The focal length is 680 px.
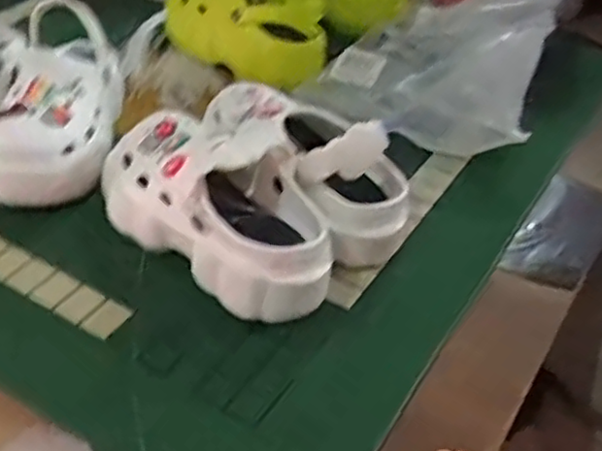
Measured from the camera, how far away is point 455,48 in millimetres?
839

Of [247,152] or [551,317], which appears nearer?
[247,152]

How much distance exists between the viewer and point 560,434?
98.8 centimetres

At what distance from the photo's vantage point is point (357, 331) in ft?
2.008

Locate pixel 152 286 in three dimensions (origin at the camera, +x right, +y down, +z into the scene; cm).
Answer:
(-13.4, 5.6, 59.9)

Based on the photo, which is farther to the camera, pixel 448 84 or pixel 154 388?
pixel 448 84

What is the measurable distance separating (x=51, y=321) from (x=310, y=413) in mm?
235

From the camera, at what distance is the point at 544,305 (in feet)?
2.134

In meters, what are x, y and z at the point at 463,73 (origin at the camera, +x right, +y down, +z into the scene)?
(0.183, -0.171, 0.823)

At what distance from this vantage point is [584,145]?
1011 mm

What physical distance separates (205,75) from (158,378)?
57.5cm

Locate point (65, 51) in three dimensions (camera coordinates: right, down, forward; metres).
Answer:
(-0.250, -0.180, 0.723)

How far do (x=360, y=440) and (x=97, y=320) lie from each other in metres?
0.246

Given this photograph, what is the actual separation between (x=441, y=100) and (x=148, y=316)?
425mm

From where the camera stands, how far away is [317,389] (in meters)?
0.571

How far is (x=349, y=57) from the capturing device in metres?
0.836

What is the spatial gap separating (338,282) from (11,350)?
11.64 inches

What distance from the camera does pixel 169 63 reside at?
1.019 meters

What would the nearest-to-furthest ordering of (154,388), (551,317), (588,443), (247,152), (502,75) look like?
(154,388) → (247,152) → (551,317) → (502,75) → (588,443)

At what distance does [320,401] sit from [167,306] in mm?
155

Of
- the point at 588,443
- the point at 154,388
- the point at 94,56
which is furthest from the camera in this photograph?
the point at 588,443

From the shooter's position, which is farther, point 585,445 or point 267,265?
point 585,445

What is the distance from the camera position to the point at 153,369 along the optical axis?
20.91 inches
